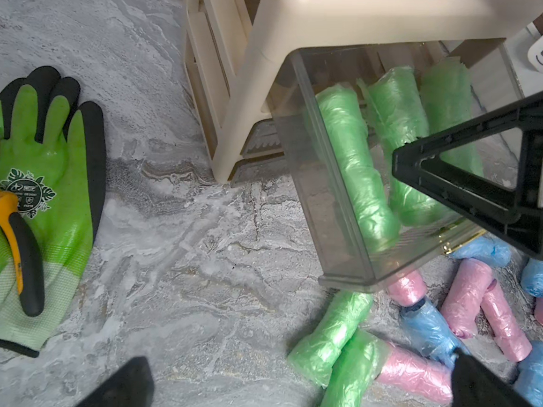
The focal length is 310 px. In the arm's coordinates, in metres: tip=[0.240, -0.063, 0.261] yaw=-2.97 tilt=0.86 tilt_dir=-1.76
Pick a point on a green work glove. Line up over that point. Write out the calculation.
Green work glove: at (42, 203)
Going straight down, the gripper lands at: (208, 328)
Gap right in the picture ≈ -0.156 m
Gap up in the picture ≈ 0.102 m
Picture right, in the arm's axes = (cos(yaw), sin(yaw)) = (cos(-2.97), sin(-2.97)) = (-0.985, -0.171)
Picture up, in the arm's axes = (-sin(yaw), cos(yaw)) = (0.171, -0.985)
Move = gap right × picture right + gap up × picture up = -0.156 × (-0.985, -0.171) + 0.102 × (0.171, -0.985) = (0.171, -0.074) m
Goal = tip + move = (0.240, -0.063) + (0.171, -0.074) = (0.411, -0.137) m
Length of the move = √(0.171² + (-0.074)²) = 0.186 m
Already lined up (within 0.02 m)? 0.186 ≥ 0.02, so no
